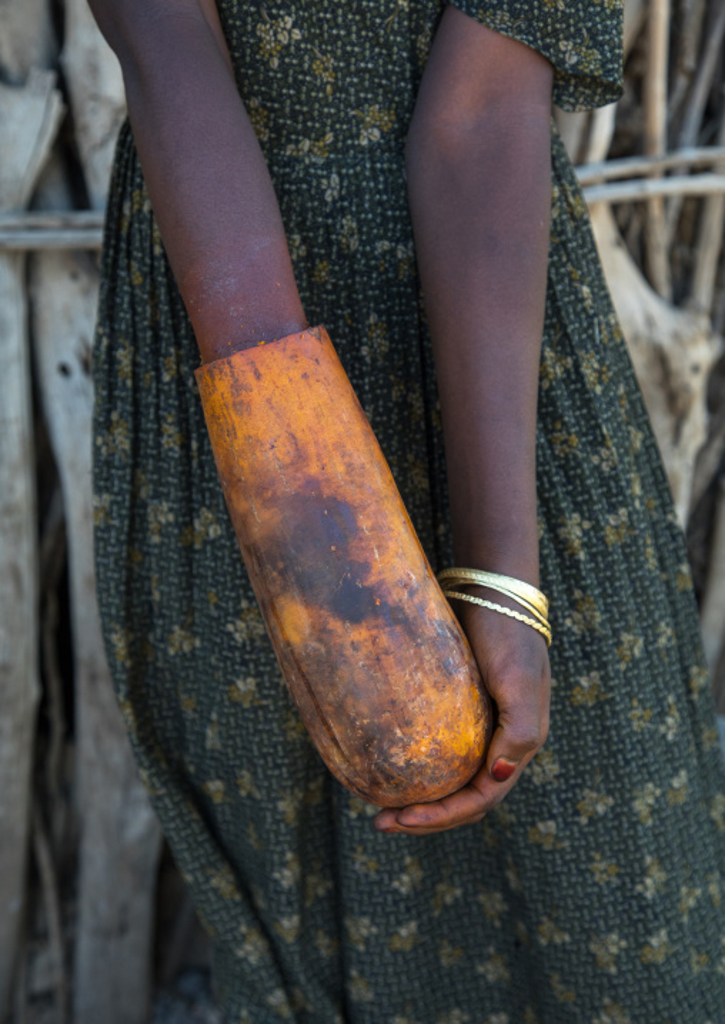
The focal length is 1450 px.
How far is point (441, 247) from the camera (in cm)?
86.7
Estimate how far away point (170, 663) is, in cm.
101.7
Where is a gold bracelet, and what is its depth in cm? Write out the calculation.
Position in the image: (498, 585)
Edge pixels: (444, 569), (548, 603)
Span in pixels = sqrt((548 - 444)**2 + (603 - 569)**2) = 109 px
Physical span ~ 6.1 cm
Depth = focal length * physical span / span in pixels = 1450 * 6.1 / 109 = 81.1 cm
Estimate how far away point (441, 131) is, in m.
0.87
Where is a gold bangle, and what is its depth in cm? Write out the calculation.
Position in the image: (504, 611)
Edge pixels: (444, 591), (550, 632)
Span in pixels = sqrt((550 - 444)**2 + (632 - 591)**2) = 114 px
Physical span ~ 6.4 cm
Depth = focal length * physical span / span in pixels = 1450 * 6.4 / 114 = 81.4 cm
